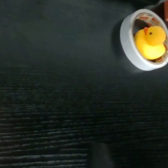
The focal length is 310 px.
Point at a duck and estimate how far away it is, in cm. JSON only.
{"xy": [150, 42], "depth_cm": 46.3}
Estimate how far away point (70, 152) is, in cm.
37.3
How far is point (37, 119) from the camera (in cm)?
36.1
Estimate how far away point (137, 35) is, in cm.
47.5
